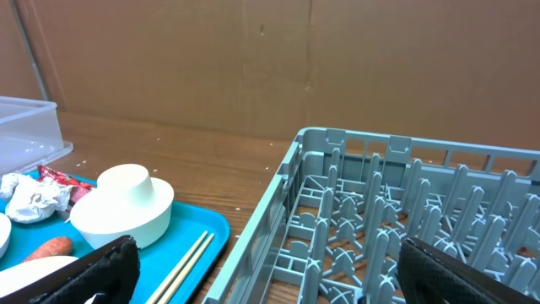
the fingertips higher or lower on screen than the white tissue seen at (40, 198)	lower
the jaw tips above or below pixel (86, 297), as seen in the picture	above
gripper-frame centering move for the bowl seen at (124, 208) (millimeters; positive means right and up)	-170, -123
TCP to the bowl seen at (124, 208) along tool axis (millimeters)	191
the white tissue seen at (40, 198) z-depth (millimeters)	370
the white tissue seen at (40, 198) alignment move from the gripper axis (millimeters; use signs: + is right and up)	-312, -141
